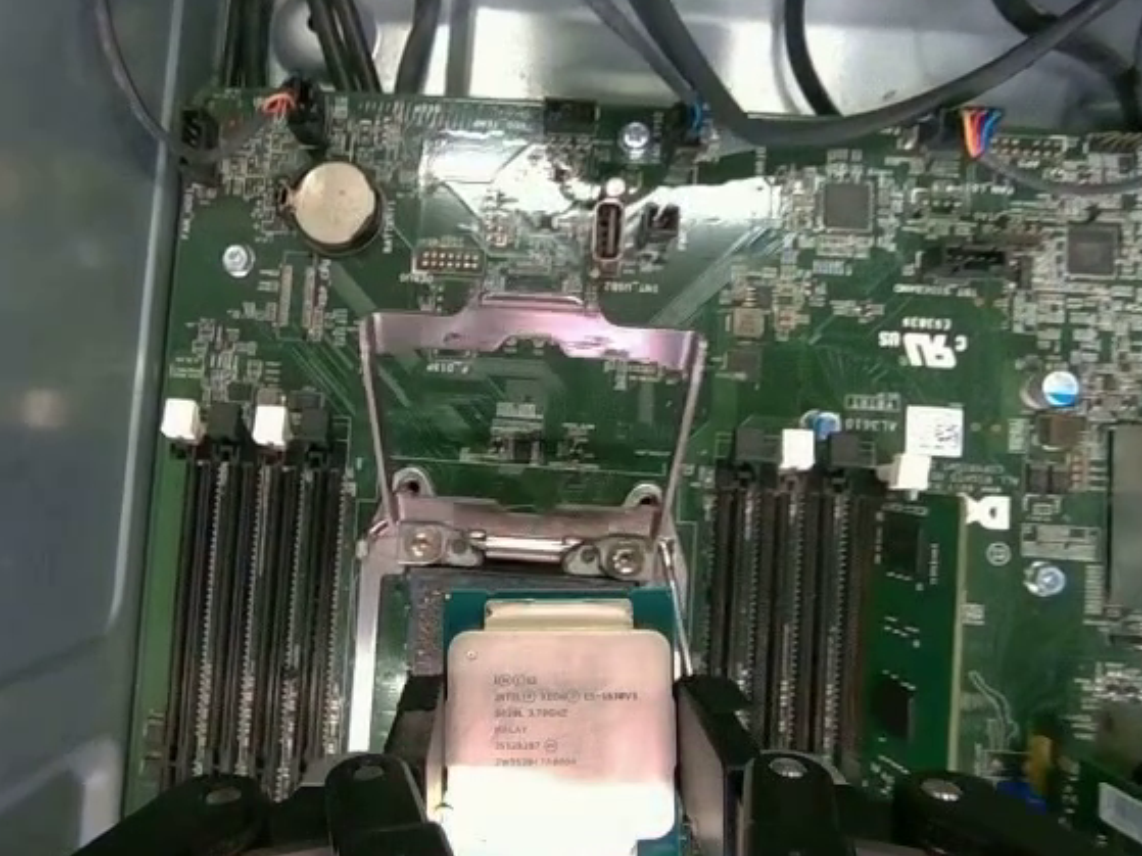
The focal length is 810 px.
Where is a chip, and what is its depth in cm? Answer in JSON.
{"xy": [1093, 246], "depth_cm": 19.1}
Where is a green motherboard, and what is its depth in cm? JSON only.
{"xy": [883, 299], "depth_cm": 19.2}
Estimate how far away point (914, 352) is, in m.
0.19
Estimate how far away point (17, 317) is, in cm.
14.6
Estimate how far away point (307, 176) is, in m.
0.19
